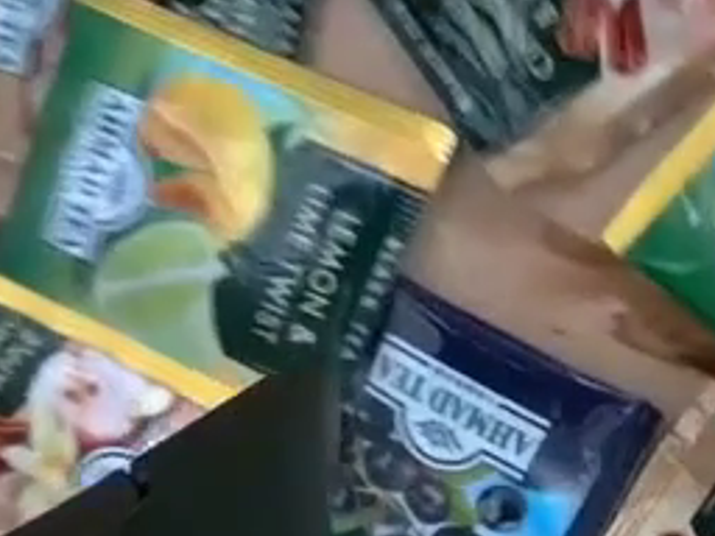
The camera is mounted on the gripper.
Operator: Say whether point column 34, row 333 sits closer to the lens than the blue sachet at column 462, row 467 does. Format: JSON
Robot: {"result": false}
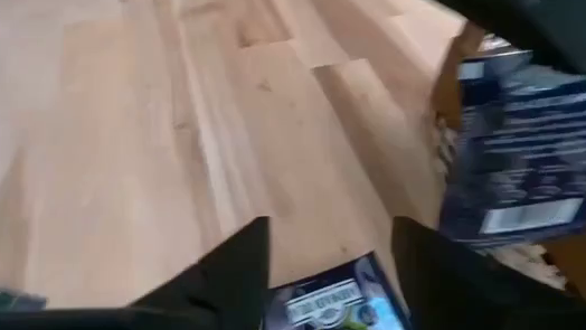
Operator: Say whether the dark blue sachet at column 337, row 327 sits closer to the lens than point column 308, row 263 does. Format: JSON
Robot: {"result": true}
